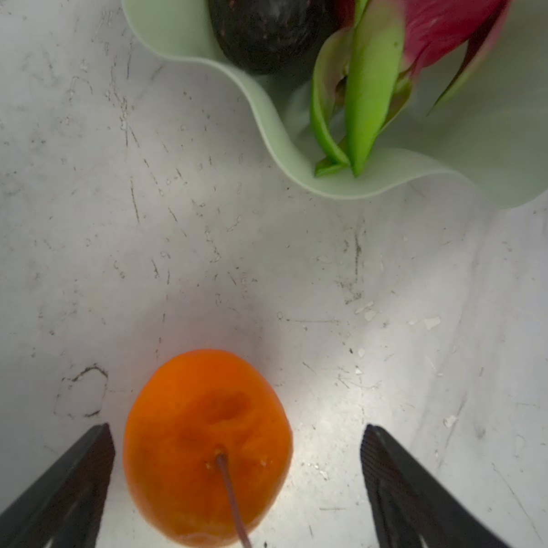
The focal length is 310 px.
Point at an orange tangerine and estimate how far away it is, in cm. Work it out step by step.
Location: (208, 451)
Edge pixels: (131, 408), (281, 490)
Span in the image = √((281 − 131)² + (490 − 408)²) = 171 px
Real span ≈ 6.1 cm
Distance from the camera = focal length × real span / span in the image = 310 × 6.1 / 171 = 11.1 cm
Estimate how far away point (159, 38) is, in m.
0.106
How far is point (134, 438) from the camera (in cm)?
11.3
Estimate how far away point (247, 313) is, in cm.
15.3
